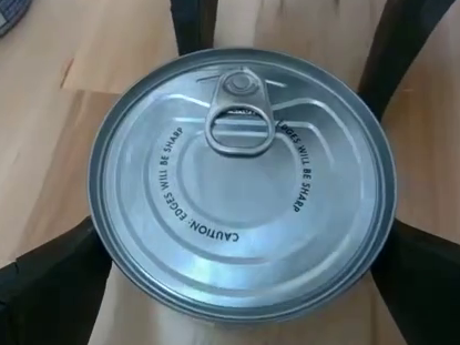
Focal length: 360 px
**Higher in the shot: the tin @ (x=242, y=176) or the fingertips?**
the tin @ (x=242, y=176)

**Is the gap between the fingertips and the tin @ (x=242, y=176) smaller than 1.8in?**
yes

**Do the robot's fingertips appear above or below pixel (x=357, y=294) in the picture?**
above

